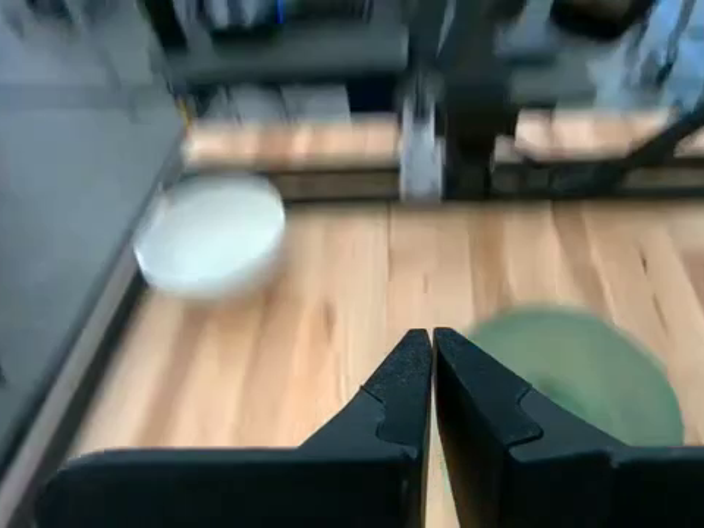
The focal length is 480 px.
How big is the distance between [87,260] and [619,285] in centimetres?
204.8

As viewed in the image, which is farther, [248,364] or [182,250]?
[182,250]

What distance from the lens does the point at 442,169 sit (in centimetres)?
57.6

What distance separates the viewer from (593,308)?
455 millimetres

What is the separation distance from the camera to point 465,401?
0.073m

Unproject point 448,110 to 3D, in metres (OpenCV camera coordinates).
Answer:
(0.098, -0.155, 0.476)

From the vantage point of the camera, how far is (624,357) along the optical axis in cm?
36.1

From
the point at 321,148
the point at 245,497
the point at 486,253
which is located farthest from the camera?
the point at 321,148

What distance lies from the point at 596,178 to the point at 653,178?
0.263 ft

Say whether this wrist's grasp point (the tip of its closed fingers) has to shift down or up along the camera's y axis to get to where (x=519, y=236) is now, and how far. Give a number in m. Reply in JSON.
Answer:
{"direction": "up", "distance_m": 0.051}

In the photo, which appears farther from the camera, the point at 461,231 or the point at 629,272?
the point at 461,231

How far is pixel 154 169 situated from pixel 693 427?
7.923ft

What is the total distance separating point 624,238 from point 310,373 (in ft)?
1.213

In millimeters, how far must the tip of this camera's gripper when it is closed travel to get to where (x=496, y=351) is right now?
315

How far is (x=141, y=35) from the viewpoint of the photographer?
336.8 cm

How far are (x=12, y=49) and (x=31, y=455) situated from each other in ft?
13.217

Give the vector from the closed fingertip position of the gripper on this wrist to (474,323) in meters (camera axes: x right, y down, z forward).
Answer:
(0.103, 0.039, 0.357)

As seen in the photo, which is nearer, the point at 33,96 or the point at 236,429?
the point at 236,429

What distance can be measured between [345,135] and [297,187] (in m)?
0.125

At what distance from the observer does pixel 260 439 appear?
0.421 m

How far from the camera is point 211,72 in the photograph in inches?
33.54

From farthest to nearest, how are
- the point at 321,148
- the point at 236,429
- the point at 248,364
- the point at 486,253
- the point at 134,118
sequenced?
the point at 134,118 → the point at 321,148 → the point at 486,253 → the point at 248,364 → the point at 236,429

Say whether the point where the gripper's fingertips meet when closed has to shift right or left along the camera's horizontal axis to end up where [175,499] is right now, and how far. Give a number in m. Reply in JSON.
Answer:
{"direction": "left", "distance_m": 0.032}

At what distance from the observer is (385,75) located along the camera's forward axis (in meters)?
0.796

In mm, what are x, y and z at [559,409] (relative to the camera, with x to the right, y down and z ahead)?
(29, 21, 64)

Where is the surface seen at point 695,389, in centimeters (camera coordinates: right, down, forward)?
(30.0, 11.0, 38.8)

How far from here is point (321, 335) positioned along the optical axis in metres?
0.482
